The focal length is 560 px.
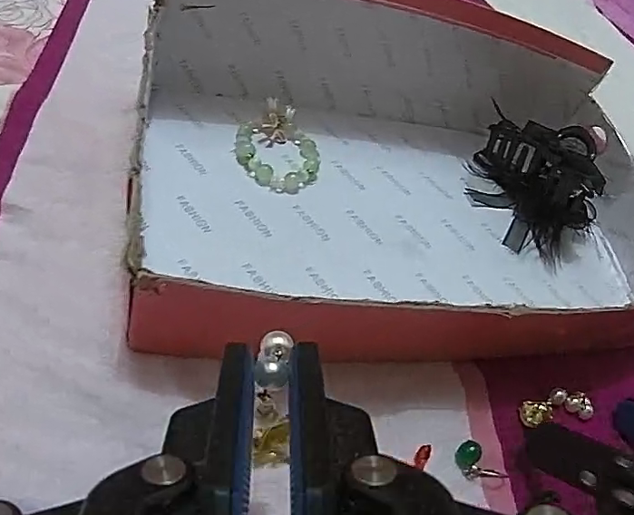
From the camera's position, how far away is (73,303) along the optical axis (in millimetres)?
189

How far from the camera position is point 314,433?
92 millimetres

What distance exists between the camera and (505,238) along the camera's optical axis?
0.282 metres

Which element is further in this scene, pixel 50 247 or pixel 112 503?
pixel 50 247

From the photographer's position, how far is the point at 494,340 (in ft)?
0.693

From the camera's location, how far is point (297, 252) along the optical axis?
0.235m

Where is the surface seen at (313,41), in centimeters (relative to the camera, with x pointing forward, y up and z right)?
(27.5, 11.2, -0.1)

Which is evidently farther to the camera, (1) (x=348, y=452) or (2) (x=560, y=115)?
(2) (x=560, y=115)

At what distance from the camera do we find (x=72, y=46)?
0.902ft

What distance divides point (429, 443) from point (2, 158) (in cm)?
21.4

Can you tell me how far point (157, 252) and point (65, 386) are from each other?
6.7cm

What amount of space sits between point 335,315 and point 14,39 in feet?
0.782

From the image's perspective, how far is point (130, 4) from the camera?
0.323 meters

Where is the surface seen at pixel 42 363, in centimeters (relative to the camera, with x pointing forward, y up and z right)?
(17.1, -3.7, -9.3)

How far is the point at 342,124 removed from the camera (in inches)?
12.08

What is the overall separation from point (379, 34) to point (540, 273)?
0.495 ft

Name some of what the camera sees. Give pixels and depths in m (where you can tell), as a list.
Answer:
- red box [366,326]: 0.184 m
- pearl earring [277,359]: 0.120 m
- green bead bracelet [277,161]
- black feathered hair clip [541,181]: 0.291 m

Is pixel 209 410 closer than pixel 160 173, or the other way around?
pixel 209 410
